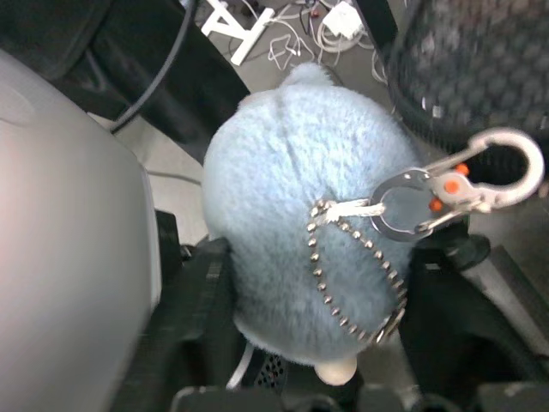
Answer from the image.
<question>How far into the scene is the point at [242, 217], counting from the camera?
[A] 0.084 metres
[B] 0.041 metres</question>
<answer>[A]</answer>
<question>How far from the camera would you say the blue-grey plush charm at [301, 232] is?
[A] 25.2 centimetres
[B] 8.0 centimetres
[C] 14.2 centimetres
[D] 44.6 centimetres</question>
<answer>[B]</answer>
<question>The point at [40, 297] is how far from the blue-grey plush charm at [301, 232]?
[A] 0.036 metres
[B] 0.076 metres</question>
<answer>[B]</answer>
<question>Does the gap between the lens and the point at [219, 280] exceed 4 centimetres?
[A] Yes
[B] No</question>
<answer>[A]</answer>
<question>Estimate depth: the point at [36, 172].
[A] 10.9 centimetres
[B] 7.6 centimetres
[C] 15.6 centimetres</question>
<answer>[A]</answer>
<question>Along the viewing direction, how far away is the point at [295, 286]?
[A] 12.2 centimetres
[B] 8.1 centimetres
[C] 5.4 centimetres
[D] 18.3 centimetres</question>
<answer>[B]</answer>
